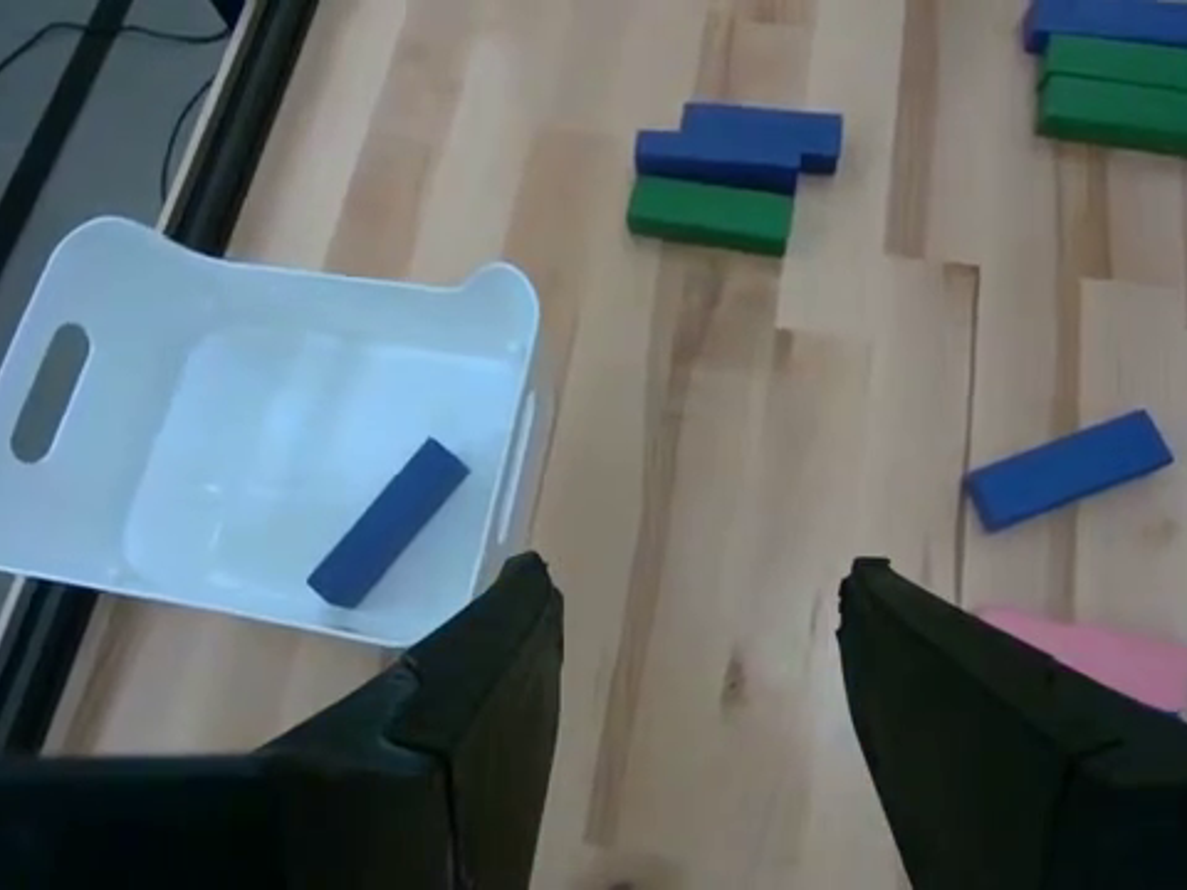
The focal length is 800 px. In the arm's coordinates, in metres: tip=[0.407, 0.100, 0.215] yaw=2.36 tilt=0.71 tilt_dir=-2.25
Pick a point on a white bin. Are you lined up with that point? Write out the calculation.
White bin: at (273, 379)
Where the gripper would land if it went straight down: (709, 698)
Error right in the image: about -0.193 m
Error up in the image: about 0.141 m
Image right, in the arm's axes = (cos(yaw), sin(yaw)) = (cos(2.36), sin(2.36)) = (-0.710, 0.704)
Image up, in the arm's axes = (-sin(yaw), cos(yaw)) = (-0.704, -0.710)
Move = error right * image right + error up * image up = -0.193 * (-0.710, 0.704) + 0.141 * (-0.704, -0.710) = (0.038, -0.236) m
Goal = tip + move = (0.407, 0.100) + (0.038, -0.236) = (0.445, -0.136) m
Length of the move = sqrt(0.038^2 + (-0.236)^2) = 0.239 m
Lined up (within 0.02 m)? 0.239 >= 0.02, so no
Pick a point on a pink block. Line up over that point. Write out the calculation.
Pink block: at (1143, 666)
Where the gripper would land if it went straight down: (709, 698)
Error right in the image: about 0.159 m
Error up in the image: about 0.009 m
Image right, in the arm's axes = (cos(yaw), sin(yaw)) = (cos(2.36), sin(2.36)) = (-0.710, 0.704)
Image up, in the arm's axes = (-sin(yaw), cos(yaw)) = (-0.704, -0.710)
Move = error right * image right + error up * image up = 0.159 * (-0.710, 0.704) + 0.009 * (-0.704, -0.710) = (-0.119, 0.106) m
Goal = tip + move = (0.407, 0.100) + (-0.119, 0.106) = (0.288, 0.206) m
Length of the move = sqrt((-0.119)^2 + 0.106^2) = 0.159 m
Lined up before moving (within 0.02 m)? 0.159 >= 0.02, so no
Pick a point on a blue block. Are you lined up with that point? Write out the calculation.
Blue block: at (1114, 453)
Where the gripper would land if it went straight down: (709, 698)
Error right in the image: about 0.164 m
Error up in the image: about 0.089 m
Image right, in the arm's axes = (cos(yaw), sin(yaw)) = (cos(2.36), sin(2.36)) = (-0.710, 0.704)
Image up, in the arm's axes = (-sin(yaw), cos(yaw)) = (-0.704, -0.710)
Move = error right * image right + error up * image up = 0.164 * (-0.710, 0.704) + 0.089 * (-0.704, -0.710) = (-0.179, 0.052) m
Goal = tip + move = (0.407, 0.100) + (-0.179, 0.052) = (0.228, 0.152) m
Length of the move = sqrt((-0.179)^2 + 0.052^2) = 0.186 m
Lined up (within 0.02 m)? 0.186 >= 0.02, so no
